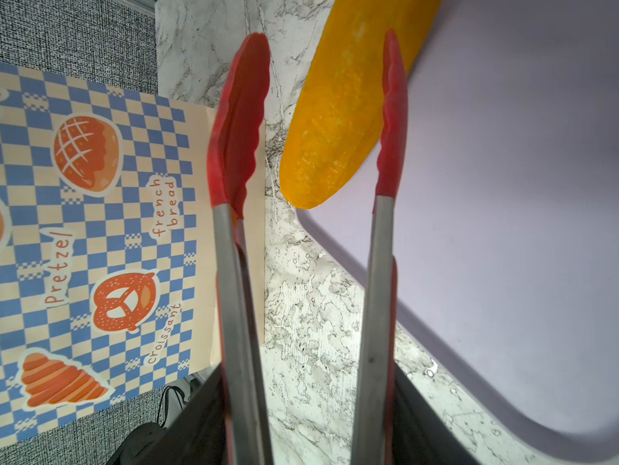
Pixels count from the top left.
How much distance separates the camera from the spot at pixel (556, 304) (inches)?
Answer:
Close to 5.9 in.
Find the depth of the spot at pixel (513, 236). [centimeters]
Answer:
It's roughly 16.1 cm from the lens.
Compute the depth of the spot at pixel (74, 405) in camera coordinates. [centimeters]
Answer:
It's roughly 22.3 cm from the lens.
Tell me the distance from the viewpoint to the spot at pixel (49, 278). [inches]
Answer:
About 7.3 in from the camera.
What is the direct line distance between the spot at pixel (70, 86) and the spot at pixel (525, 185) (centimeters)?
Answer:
Roughly 31.4 cm.
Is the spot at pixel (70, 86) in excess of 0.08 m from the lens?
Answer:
Yes
